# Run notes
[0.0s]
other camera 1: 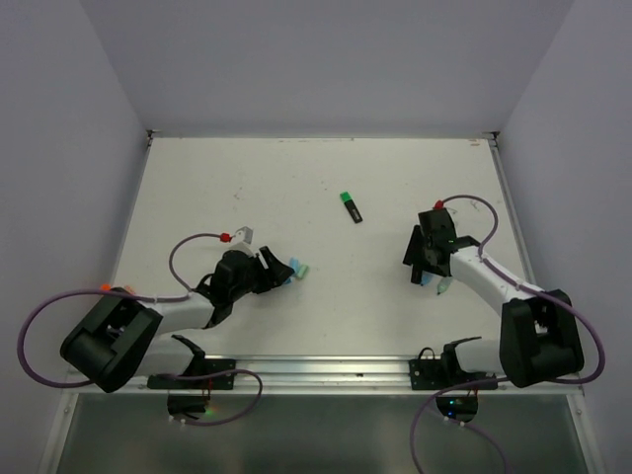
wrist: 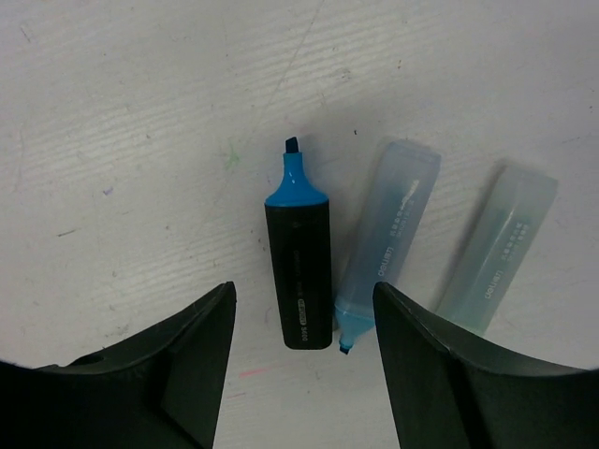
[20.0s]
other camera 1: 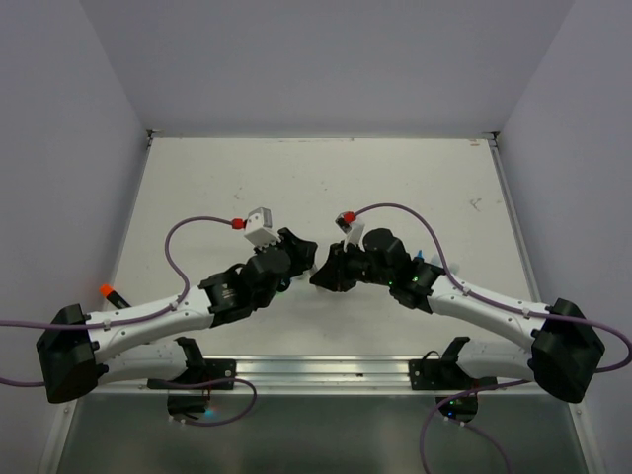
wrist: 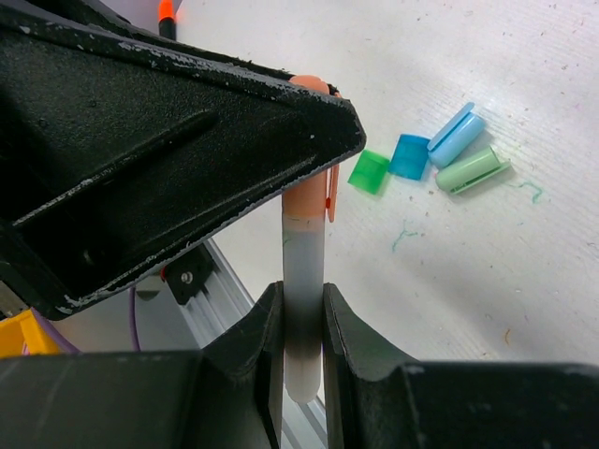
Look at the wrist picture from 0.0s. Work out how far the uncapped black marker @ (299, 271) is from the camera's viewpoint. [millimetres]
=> The depth is 161 mm.
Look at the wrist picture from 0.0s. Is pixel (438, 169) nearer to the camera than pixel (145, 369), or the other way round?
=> Pixel (145, 369).
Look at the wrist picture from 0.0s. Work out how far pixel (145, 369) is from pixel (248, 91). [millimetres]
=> I get 120 mm.
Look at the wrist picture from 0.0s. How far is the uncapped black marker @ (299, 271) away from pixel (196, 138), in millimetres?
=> Straight line: 74 mm.
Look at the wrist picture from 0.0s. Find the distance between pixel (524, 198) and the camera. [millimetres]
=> Depth: 150 mm.
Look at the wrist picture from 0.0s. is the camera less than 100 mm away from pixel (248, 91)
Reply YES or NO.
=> NO.
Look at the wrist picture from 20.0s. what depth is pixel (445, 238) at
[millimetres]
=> Around 261 mm.
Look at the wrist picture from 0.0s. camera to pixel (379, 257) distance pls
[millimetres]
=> Roughly 159 mm.
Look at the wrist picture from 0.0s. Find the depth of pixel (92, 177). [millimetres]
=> Its depth is about 169 mm.
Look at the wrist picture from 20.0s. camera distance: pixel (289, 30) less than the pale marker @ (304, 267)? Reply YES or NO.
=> NO.
